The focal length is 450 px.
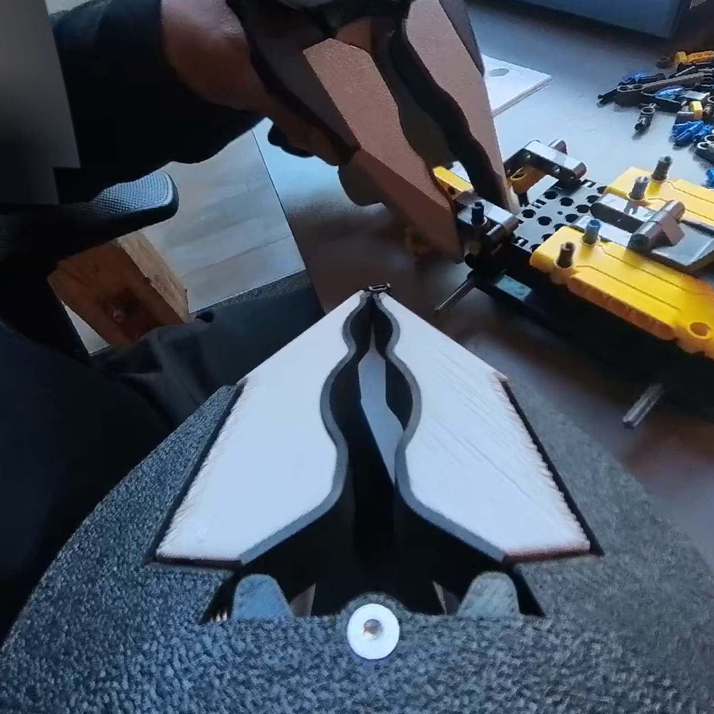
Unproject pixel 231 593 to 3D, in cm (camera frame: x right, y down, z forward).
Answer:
(-1.6, 3.1, 6.1)

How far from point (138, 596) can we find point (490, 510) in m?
0.050

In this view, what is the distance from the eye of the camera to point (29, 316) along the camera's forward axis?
421 mm

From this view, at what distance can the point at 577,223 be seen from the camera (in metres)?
0.174

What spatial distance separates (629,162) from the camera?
24.0cm

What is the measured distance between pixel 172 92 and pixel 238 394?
23.0 cm

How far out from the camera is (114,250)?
38.79 inches

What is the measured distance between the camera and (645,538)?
0.065 m

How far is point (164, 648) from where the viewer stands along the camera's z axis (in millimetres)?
52

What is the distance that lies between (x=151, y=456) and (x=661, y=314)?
5.98 inches

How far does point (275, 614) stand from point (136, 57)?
282mm

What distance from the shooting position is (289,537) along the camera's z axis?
0.067 m

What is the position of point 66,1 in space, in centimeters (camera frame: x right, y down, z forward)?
(-235.3, -289.9, 369.4)

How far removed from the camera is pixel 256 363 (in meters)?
0.325

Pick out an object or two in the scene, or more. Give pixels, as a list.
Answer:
- tiny black pin [377, 288]
